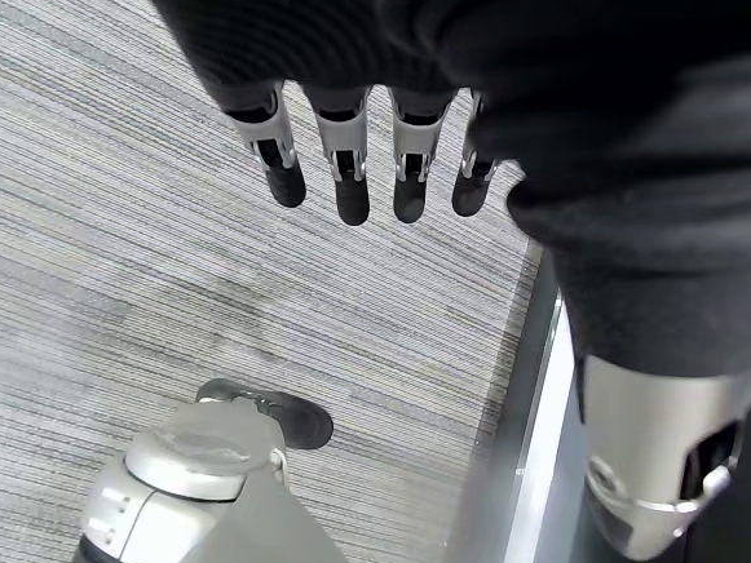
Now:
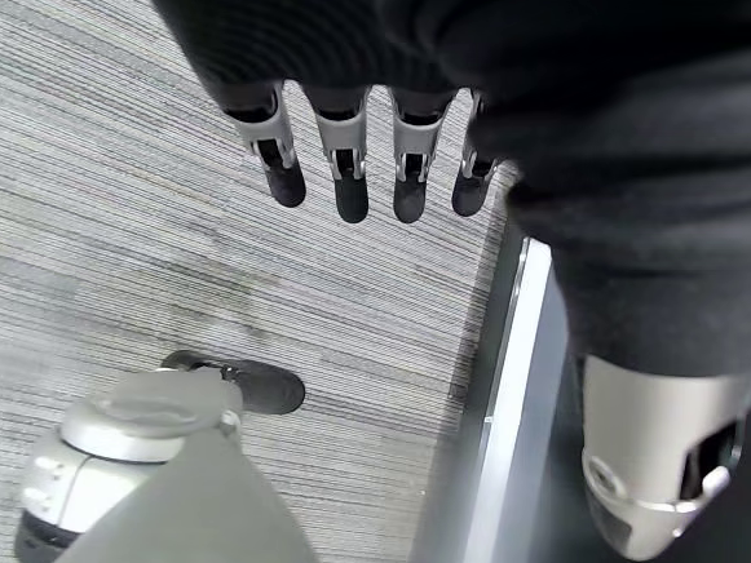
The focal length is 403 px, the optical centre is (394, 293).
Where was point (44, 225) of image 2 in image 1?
[102, 251]
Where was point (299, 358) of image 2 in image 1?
[329, 393]
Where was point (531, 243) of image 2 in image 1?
hidden
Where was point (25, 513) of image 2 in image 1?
[85, 542]
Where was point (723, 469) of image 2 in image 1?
on the gripper
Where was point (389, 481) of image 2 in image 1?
[411, 528]
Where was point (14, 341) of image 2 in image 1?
[63, 361]
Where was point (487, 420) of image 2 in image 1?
[519, 472]
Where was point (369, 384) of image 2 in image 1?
[396, 424]
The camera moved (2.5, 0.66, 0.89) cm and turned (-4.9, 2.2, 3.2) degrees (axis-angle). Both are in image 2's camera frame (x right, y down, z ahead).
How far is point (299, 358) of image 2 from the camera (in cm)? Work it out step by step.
In image 1: (329, 393)
Lens distortion: small
Corrected for the turn = (329, 393) rotated by (4.9, -2.2, -3.2) degrees = (319, 361)
Parallax in x = 319 - 299 = 20 px
Pixels from centre = 319 - 394 = -75 px
Depth = (focal length * move right - pixels from centre * move ahead) / parallax = (403 * 2.5 - (-75) * 0.89) / 20 = (1007.5 - (-66.75)) / 20 = 1074.25 / 20 = 53.7 cm
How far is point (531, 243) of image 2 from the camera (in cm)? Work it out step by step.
In image 1: hidden, so can't triangulate
Depth ~ 53.4 cm
